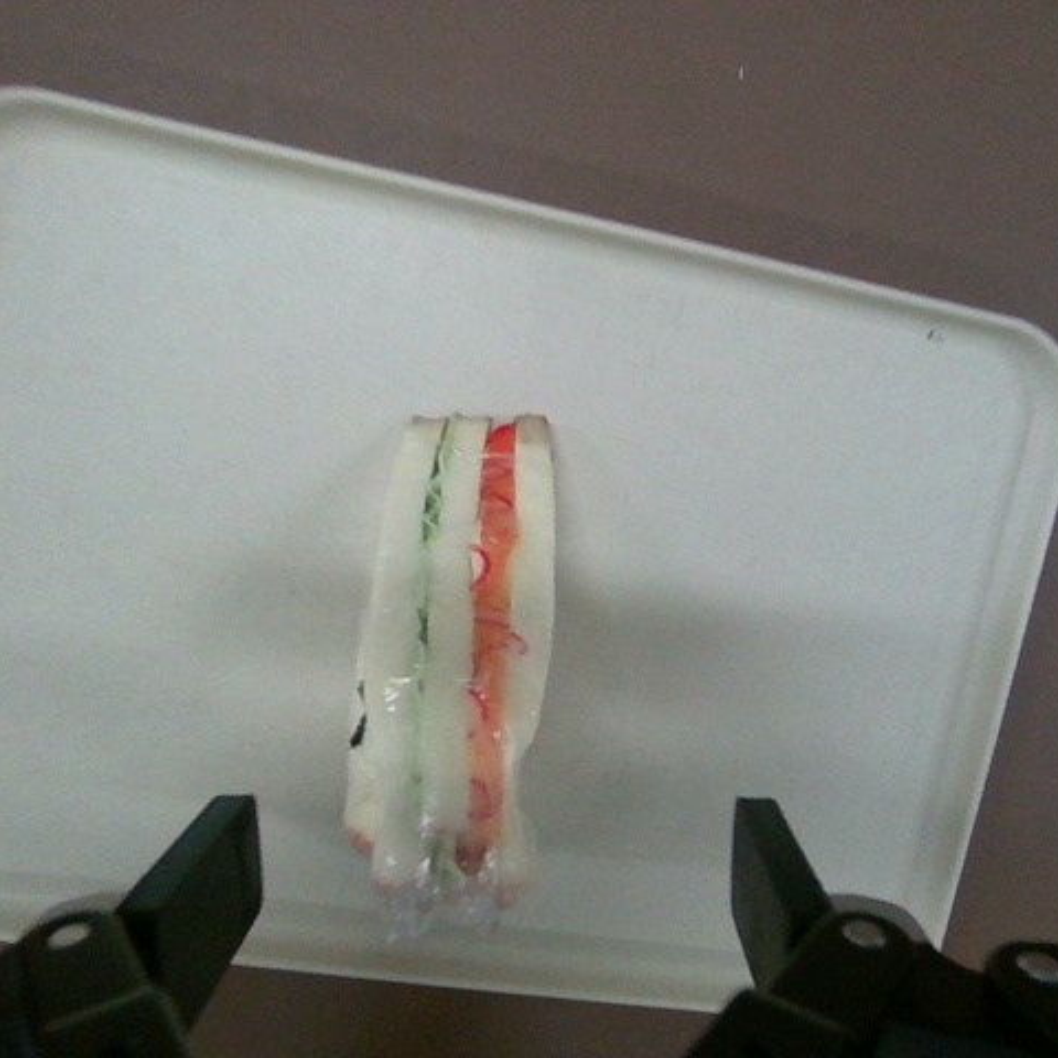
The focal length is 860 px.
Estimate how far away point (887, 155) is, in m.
0.29
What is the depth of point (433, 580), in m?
0.23
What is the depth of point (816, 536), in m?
0.30
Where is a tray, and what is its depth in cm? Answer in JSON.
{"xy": [122, 439], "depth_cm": 26.8}
